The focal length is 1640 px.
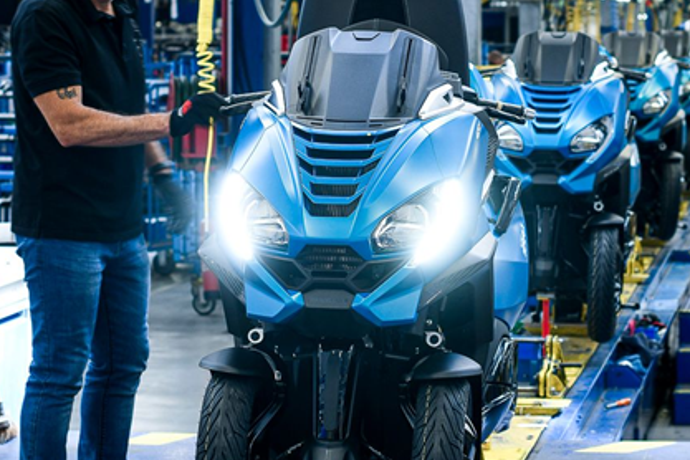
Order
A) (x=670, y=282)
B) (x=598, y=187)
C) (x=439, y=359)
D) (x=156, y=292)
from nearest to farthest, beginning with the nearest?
(x=439, y=359) → (x=598, y=187) → (x=670, y=282) → (x=156, y=292)

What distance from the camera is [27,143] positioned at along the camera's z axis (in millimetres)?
4091

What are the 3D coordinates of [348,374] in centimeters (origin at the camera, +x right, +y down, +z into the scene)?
(1, 32, 366)

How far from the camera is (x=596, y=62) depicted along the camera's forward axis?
830 cm

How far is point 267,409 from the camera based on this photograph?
3761 millimetres

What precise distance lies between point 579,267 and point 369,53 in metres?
4.09

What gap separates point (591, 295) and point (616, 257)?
21cm

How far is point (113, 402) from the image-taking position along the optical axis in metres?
4.32

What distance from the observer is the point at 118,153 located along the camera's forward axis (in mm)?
4154

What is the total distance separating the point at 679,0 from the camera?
34667 mm

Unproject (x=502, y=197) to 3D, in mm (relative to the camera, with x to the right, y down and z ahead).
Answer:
(453, -93, 4718)

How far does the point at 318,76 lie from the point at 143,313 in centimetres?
81

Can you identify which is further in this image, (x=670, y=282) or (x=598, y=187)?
(x=670, y=282)

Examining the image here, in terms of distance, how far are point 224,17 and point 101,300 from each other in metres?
6.18

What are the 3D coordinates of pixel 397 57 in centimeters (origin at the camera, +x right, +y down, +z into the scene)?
(13, -42, 398)

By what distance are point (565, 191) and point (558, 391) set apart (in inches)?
46.3

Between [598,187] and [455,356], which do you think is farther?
[598,187]

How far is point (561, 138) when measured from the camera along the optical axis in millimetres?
7537

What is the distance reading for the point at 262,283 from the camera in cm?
365

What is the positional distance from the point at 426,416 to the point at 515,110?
970 mm

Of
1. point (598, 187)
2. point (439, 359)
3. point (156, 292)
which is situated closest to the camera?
point (439, 359)

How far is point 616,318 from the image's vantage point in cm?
794

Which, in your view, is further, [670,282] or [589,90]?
[670,282]
